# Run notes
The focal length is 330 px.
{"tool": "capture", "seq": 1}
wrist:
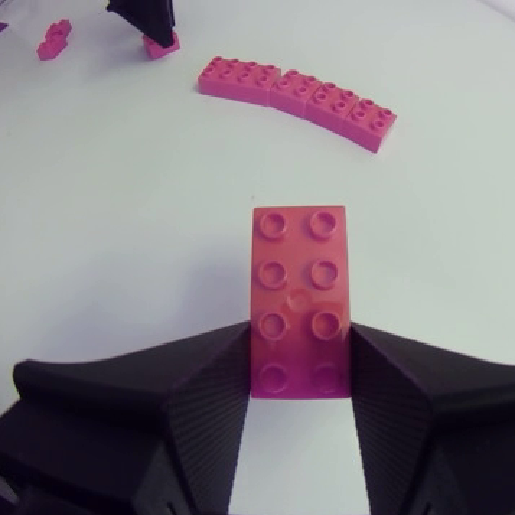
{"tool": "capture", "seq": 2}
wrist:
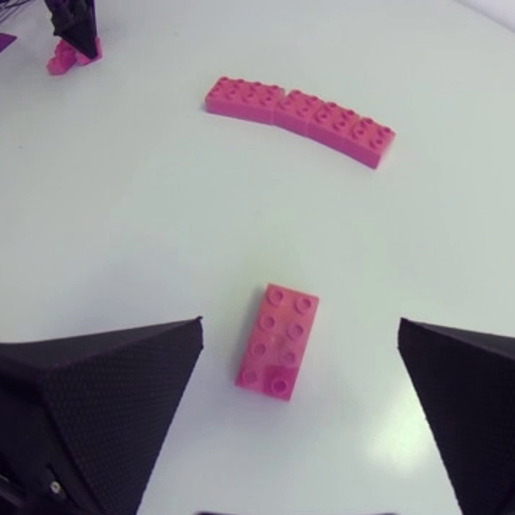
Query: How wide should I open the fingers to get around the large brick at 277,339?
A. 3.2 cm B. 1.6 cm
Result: A
